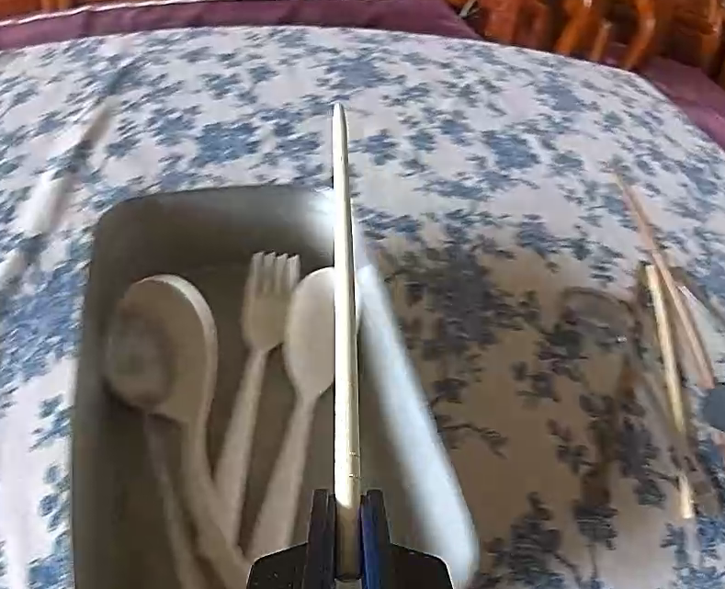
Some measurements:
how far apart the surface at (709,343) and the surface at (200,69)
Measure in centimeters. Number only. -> 48.3
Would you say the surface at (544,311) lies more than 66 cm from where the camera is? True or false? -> False.
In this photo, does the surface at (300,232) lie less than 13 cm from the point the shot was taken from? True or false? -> False.
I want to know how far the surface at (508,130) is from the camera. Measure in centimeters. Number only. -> 47.8
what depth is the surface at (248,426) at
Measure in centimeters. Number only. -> 22.5
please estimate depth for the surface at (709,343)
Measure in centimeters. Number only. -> 32.1
